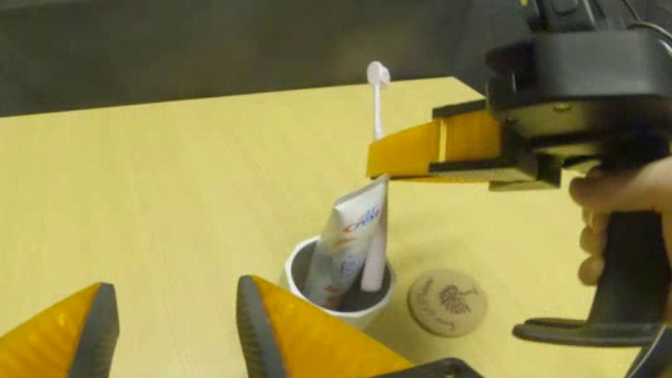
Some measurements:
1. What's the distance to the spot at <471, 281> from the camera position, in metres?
From the lens, the spot at <471, 281> is about 0.476 m away.
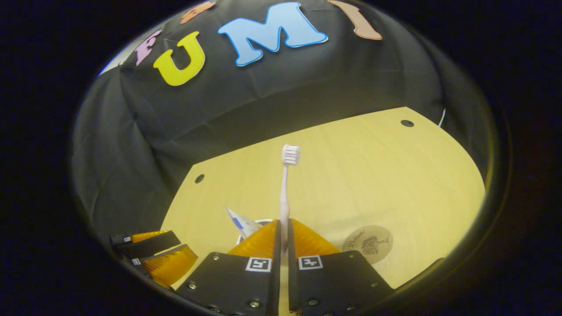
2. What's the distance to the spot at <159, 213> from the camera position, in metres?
From the lens, the spot at <159, 213> is about 0.701 m away.
